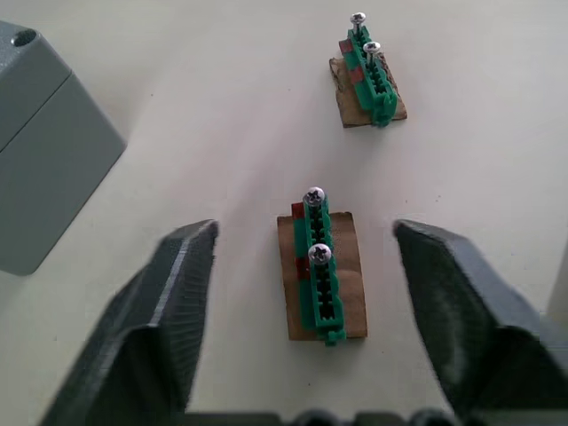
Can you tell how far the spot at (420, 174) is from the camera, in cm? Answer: 13.0
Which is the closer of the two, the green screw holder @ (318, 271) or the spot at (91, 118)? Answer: green screw holder @ (318, 271)
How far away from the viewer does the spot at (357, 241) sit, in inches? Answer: 4.5
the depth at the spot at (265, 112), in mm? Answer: 153
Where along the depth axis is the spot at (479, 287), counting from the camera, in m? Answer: 0.064
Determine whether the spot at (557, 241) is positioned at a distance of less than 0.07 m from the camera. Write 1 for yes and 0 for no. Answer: 0
